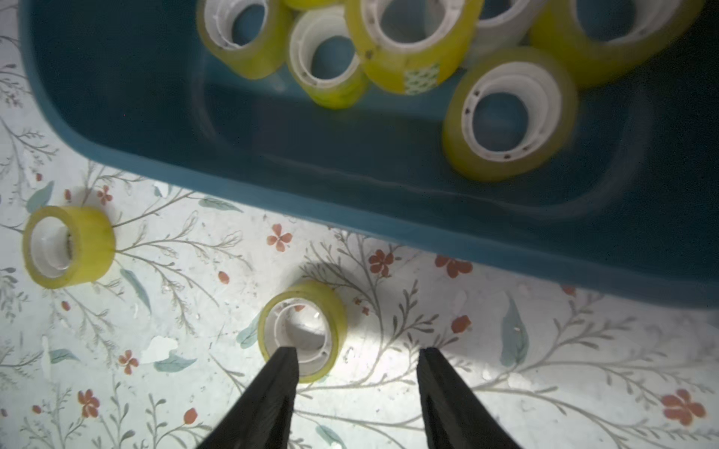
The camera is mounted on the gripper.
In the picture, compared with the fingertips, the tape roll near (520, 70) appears higher.
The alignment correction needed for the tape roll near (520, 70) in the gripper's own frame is 6.4 centimeters right and 9.3 centimeters up.
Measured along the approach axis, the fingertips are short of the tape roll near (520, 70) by 5.1 centimeters.
